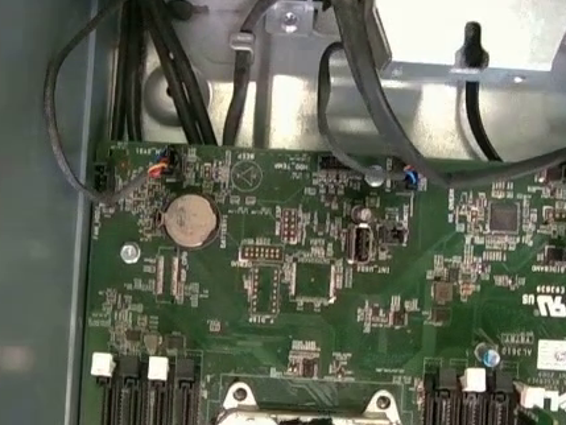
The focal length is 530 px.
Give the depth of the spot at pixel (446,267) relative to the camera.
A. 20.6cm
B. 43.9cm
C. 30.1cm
A. 20.6cm
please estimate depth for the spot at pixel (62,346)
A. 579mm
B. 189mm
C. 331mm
B. 189mm
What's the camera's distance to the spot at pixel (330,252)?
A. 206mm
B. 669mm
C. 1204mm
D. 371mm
A. 206mm
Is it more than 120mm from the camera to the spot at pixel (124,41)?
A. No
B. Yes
B. Yes
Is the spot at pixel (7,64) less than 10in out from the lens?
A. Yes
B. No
A. Yes
